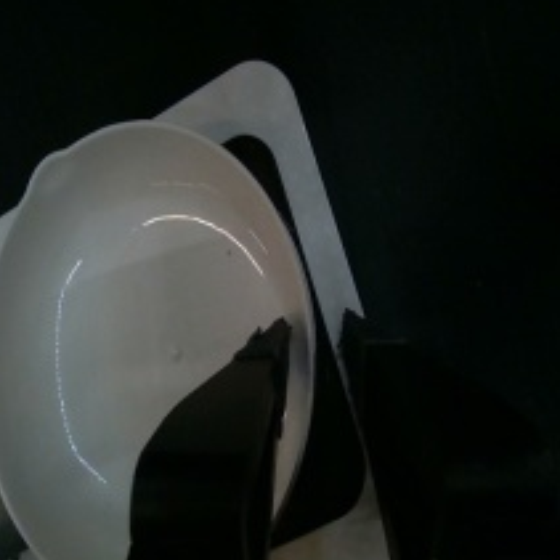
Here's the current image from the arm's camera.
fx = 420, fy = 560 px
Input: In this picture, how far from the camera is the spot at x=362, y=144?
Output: I'd say 18.3 cm.
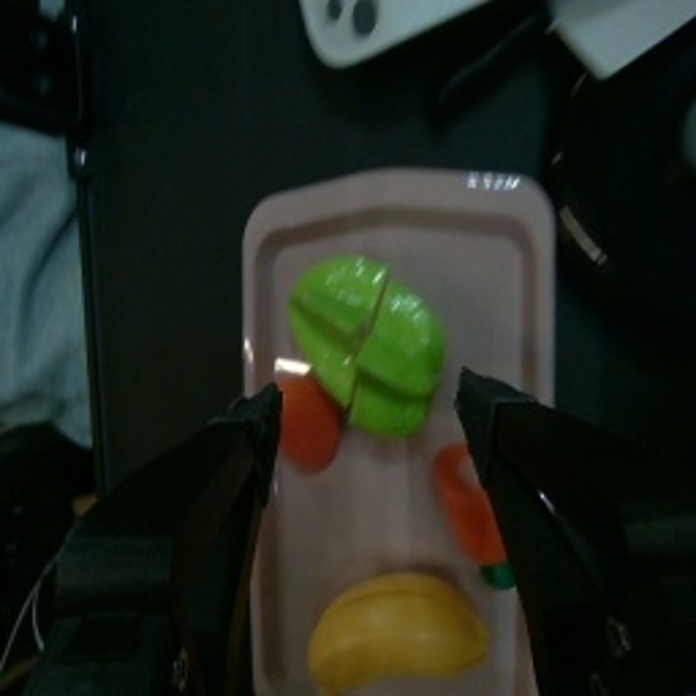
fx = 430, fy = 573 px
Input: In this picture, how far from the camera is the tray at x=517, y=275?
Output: I'd say 19.4 cm.
